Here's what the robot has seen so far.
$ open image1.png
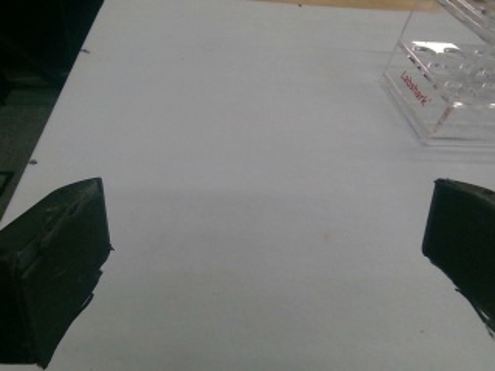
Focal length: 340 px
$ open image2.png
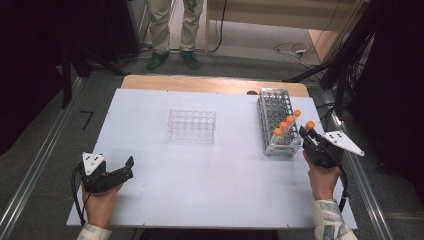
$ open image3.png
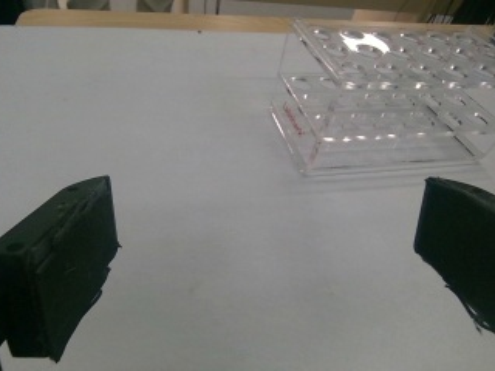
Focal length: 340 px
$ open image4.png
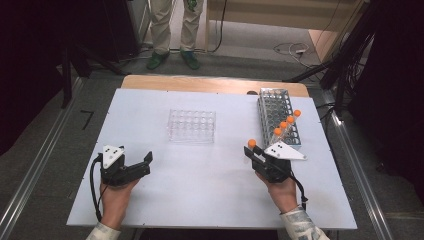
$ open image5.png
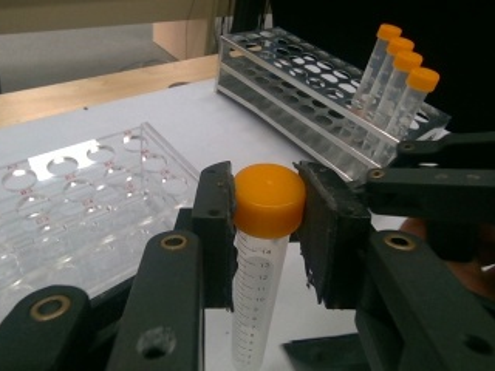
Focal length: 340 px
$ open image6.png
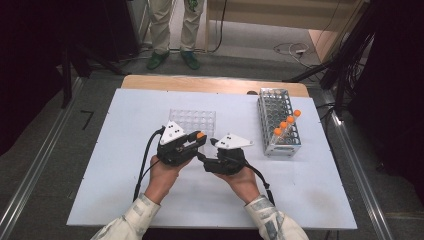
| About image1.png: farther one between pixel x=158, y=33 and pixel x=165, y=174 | pixel x=158, y=33 |
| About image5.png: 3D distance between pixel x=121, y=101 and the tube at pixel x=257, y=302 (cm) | 34 |
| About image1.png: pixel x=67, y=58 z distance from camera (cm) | 117 |
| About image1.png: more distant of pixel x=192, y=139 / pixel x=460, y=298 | pixel x=192, y=139 |
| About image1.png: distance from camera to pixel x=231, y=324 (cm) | 13 |
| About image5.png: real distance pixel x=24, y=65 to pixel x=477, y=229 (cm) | 212 |
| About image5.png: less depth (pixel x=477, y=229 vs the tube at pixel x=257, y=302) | tube at pixel x=257, y=302 |
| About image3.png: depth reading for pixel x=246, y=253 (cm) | 18 |
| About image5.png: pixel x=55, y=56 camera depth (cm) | 184 |
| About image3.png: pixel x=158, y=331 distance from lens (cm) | 15 |
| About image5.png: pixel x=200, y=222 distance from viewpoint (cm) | 7 |
